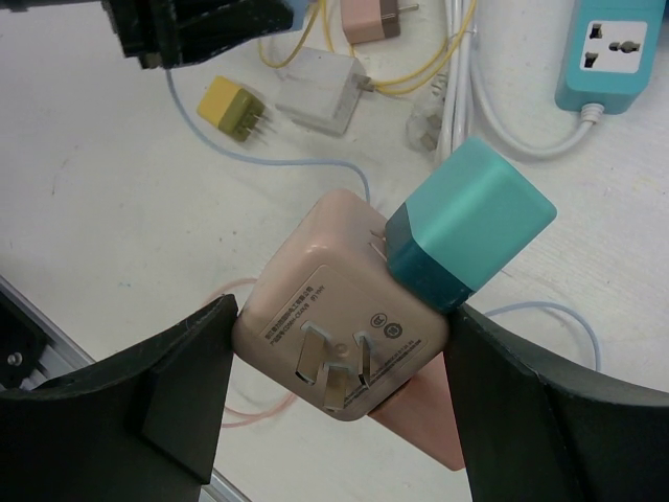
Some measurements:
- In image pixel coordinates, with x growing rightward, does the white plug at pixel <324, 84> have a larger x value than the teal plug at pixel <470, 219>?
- No
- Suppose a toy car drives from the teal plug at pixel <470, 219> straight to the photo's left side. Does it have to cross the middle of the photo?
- Yes
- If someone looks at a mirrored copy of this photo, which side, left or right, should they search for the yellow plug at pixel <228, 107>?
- Right
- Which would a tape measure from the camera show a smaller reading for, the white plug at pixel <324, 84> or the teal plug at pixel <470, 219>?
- The teal plug
